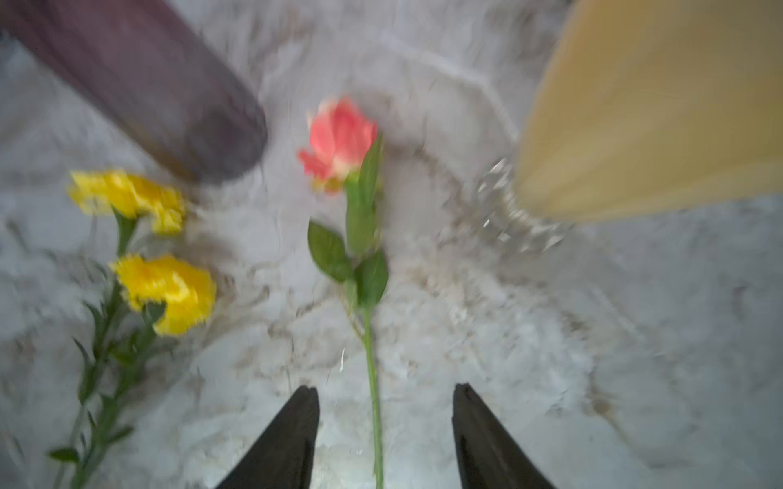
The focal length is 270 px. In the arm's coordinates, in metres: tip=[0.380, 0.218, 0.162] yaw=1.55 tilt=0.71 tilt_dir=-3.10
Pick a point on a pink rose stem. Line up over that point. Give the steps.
Pink rose stem: at (368, 311)
Going straight down, the gripper lands at: (396, 350)
Gap right in the picture ≈ -0.023 m
Gap up in the picture ≈ 0.030 m
Picture right, in the arm's axes = (cos(yaw), sin(yaw)) = (cos(1.55), sin(1.55)) = (0.021, 1.000)
Picture up, in the arm's axes = (-sin(yaw), cos(yaw)) = (-1.000, 0.021)
Move = gap right × picture right + gap up × picture up = -0.023 × (0.021, 1.000) + 0.030 × (-1.000, 0.021) = (-0.030, -0.022) m
Target = tip + move = (0.380, 0.218) + (-0.030, -0.022) = (0.350, 0.196) m
Length of the move = √((-0.030)² + (-0.022)²) = 0.037 m
Lined up to begin with (within 0.02 m)? 0.037 ≥ 0.02, so no
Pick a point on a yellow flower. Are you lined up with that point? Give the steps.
Yellow flower: at (159, 280)
Going straight down, the gripper lands at: (396, 350)
Gap right in the picture ≈ -0.174 m
Gap up in the picture ≈ 0.048 m
Picture right, in the arm's axes = (cos(yaw), sin(yaw)) = (cos(1.55), sin(1.55)) = (0.021, 1.000)
Picture up, in the arm's axes = (-sin(yaw), cos(yaw)) = (-1.000, 0.021)
Move = gap right × picture right + gap up × picture up = -0.174 × (0.021, 1.000) + 0.048 × (-1.000, 0.021) = (-0.052, -0.173) m
Target = tip + move = (0.380, 0.218) + (-0.052, -0.173) = (0.328, 0.045) m
Length of the move = √((-0.052)² + (-0.173)²) = 0.181 m
Lined up (within 0.02 m)? 0.181 ≥ 0.02, so no
